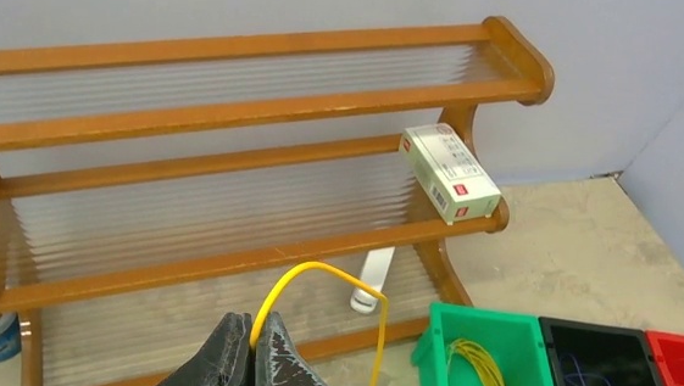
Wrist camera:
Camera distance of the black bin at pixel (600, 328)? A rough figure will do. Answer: 59 cm
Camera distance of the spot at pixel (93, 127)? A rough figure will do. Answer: 35 cm
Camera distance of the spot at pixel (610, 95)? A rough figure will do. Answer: 76 cm
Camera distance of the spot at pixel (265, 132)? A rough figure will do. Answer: 58 cm
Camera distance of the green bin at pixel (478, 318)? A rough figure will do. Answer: 57 cm
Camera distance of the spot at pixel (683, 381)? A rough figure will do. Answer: 63 cm
